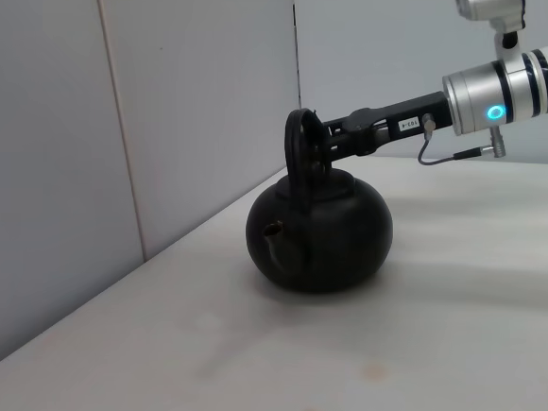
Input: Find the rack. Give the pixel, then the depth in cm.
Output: This image doesn't seem to have a rack in it.
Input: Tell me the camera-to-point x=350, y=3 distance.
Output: 80.9 cm
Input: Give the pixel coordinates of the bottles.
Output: I don't see any bottles in this image.
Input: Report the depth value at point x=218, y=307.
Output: 50.5 cm
